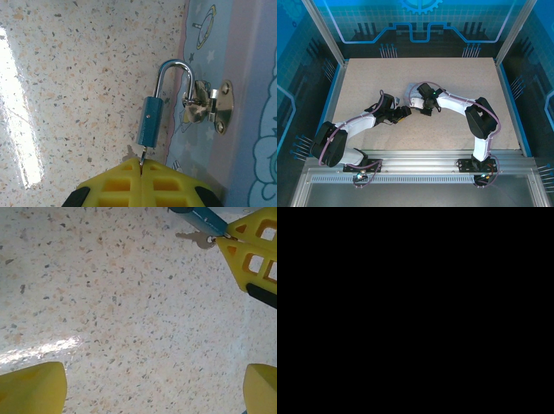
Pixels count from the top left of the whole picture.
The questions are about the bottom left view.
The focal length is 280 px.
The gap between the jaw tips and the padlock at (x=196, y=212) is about 80 mm.
